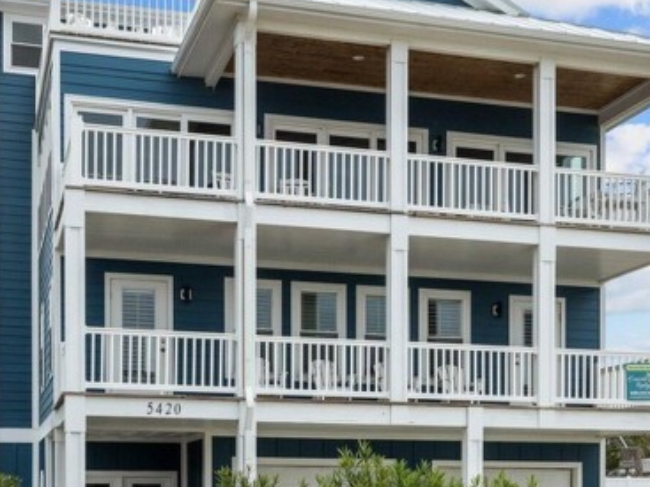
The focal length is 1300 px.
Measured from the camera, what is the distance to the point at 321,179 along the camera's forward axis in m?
19.3

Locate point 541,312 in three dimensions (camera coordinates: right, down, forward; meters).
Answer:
(3.28, 1.05, 19.65)

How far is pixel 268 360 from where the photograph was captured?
19776 mm

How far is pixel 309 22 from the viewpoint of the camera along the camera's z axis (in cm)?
1874

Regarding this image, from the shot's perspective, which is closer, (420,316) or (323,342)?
(323,342)

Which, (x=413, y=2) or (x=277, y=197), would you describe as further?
(x=413, y=2)

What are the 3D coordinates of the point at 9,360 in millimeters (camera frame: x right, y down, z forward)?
(-5894, 2190, 24348)

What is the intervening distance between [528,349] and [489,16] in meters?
5.62

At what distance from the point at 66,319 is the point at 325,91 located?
20.5 ft

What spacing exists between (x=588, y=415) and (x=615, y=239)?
9.02 ft

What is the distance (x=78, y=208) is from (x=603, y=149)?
984cm

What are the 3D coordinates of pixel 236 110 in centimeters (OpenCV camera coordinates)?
(-127, -191, 1886)

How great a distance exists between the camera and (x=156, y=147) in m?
19.5

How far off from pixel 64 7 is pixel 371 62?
217 inches

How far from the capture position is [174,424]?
19186 mm

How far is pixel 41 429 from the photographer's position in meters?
22.8

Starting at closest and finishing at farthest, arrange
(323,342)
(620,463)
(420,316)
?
(323,342) → (420,316) → (620,463)

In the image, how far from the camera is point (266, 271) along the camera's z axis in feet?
70.4

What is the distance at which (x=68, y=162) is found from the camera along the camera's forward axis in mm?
18232

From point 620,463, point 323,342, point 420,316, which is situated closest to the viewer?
point 323,342

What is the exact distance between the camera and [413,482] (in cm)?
1265

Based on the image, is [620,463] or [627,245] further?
[620,463]

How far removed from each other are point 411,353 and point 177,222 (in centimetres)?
459
